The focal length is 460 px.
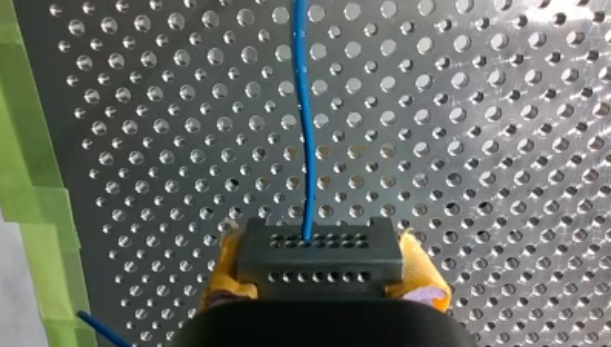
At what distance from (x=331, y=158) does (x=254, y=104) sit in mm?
57

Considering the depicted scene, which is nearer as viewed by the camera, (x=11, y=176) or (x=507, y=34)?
(x=507, y=34)

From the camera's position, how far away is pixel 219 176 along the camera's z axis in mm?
298

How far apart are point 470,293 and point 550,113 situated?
0.128 m

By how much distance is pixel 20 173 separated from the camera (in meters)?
0.310

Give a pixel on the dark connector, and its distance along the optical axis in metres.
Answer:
(319, 250), 0.126 metres

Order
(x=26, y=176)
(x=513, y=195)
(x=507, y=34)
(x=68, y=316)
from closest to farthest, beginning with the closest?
(x=507, y=34)
(x=513, y=195)
(x=26, y=176)
(x=68, y=316)

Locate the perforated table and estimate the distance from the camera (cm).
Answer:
(484, 144), 27.7 cm

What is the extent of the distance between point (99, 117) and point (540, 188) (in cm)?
27.7

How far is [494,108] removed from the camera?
273mm

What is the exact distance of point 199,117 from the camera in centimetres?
28.6

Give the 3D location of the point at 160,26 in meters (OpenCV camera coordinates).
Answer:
(-0.083, -0.083, 0.270)

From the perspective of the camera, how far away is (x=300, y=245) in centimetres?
13.0

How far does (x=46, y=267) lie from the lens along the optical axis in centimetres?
33.5

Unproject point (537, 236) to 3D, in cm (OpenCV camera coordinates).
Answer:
(14.9, 4.0, 29.5)

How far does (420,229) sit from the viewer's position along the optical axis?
30.0 cm

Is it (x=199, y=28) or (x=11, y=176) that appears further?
(x=11, y=176)

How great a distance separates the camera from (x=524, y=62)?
0.850 ft

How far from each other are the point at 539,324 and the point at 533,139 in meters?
0.135

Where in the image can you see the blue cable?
[307, 127]
